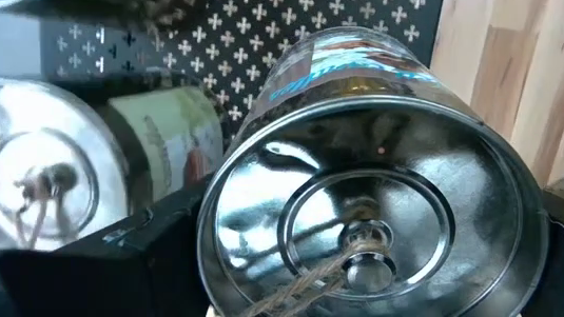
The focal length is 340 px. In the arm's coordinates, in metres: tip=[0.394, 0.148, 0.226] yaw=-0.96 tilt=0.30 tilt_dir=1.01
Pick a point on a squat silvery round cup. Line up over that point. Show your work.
Squat silvery round cup: at (371, 200)
Where the gripper would land: (357, 191)
Error right in the picture ≈ 0.004 m
Error up in the picture ≈ 0.008 m (measured parallel to the ground, though from here the point appears below the landing spot)
Picture right, in the arm's axes = (cos(yaw), sin(yaw)) = (cos(-0.96), sin(-0.96)) = (0.574, -0.819)
Picture up, in the arm's axes = (-sin(yaw), cos(yaw)) = (0.819, 0.574)
Move = error right × picture right + error up × picture up = 0.004 × (0.574, -0.819) + 0.008 × (0.819, 0.574) = (0.009, 0.001) m
Target = tip + move = (0.394, 0.148) + (0.009, 0.001) = (0.403, 0.149) m
Distance to move = √(0.009² + 0.001²) = 0.009 m
Lined up before the move (within 0.02 m)? 0.009 < 0.02, so yes
